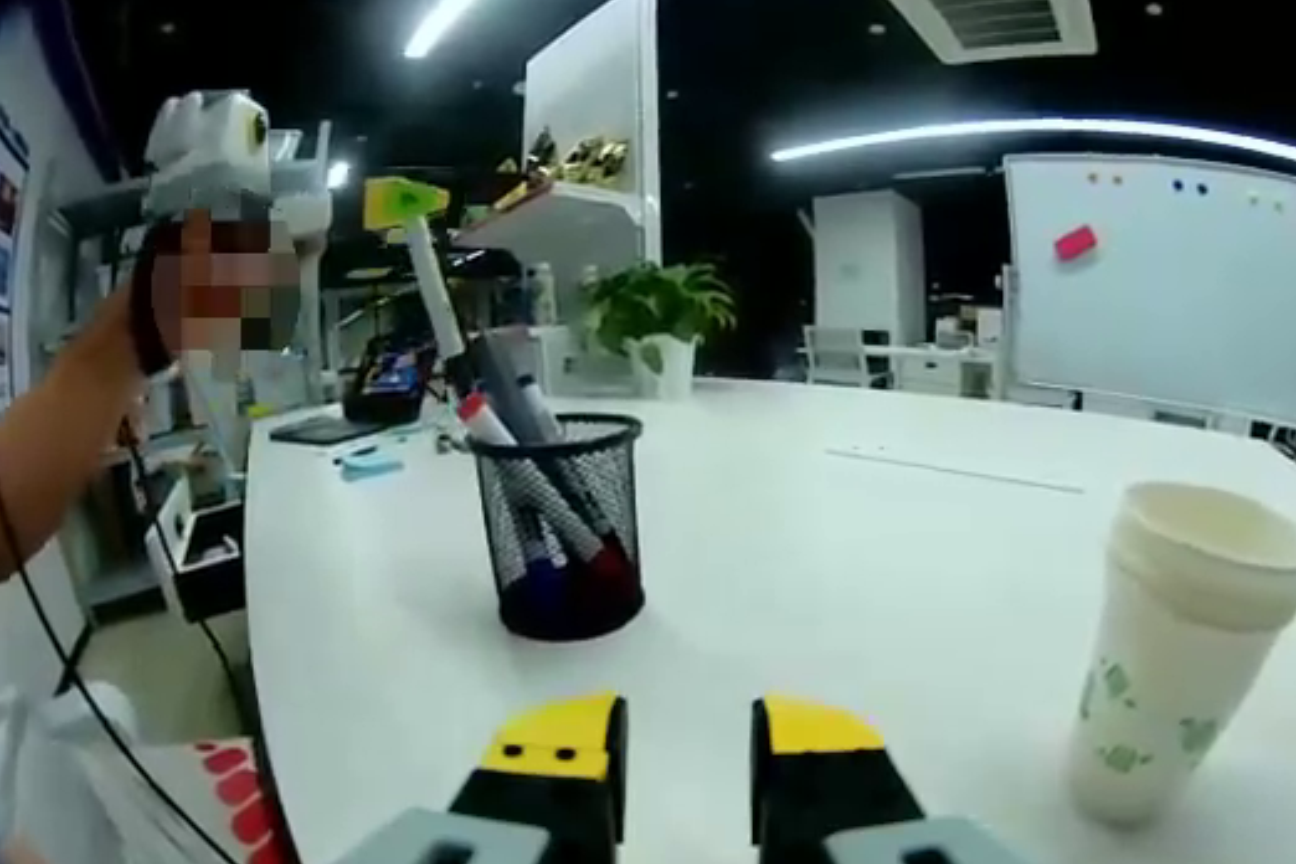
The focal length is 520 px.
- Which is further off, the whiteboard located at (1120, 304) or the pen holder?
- The whiteboard
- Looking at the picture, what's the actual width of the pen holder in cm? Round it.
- ~7 cm
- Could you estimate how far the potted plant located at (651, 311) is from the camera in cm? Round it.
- ~105 cm
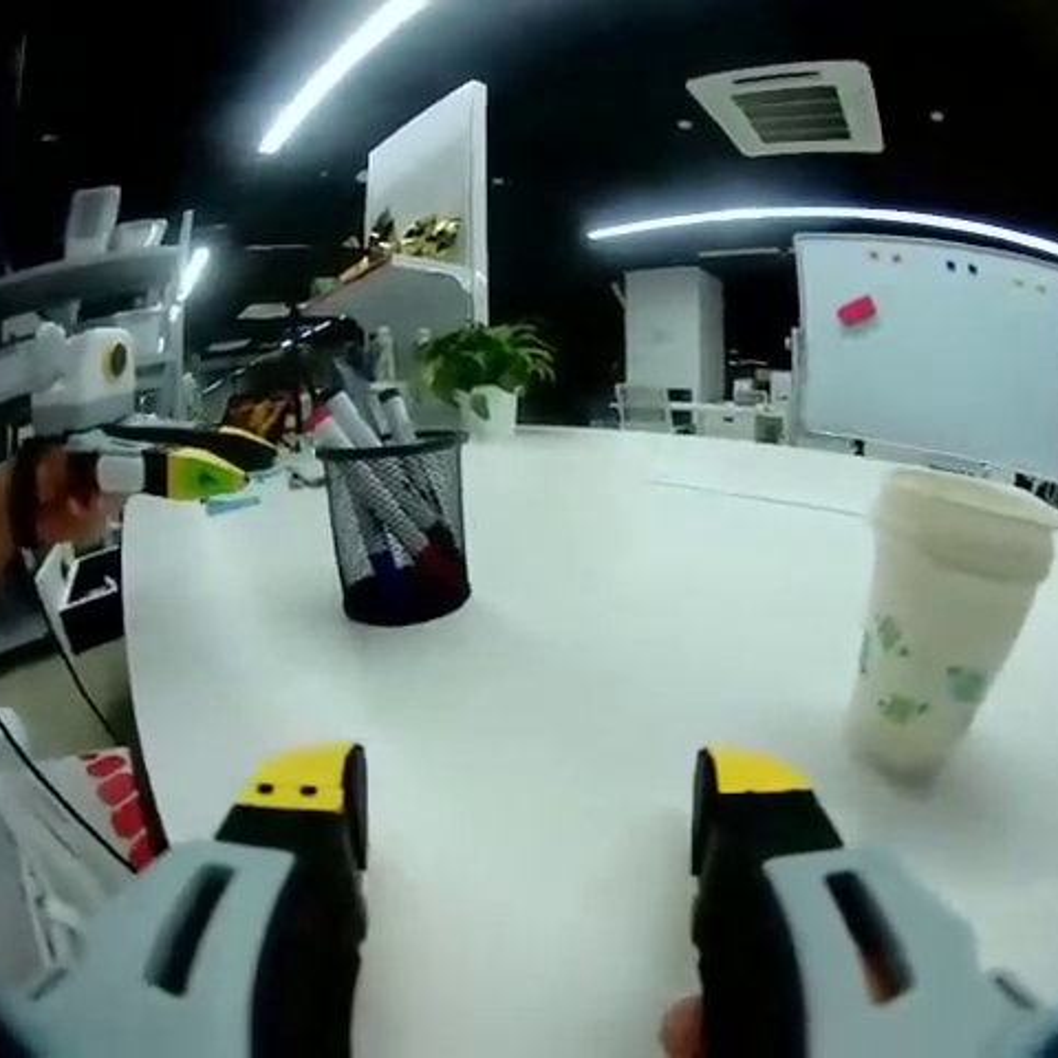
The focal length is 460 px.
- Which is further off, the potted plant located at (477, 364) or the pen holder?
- The potted plant
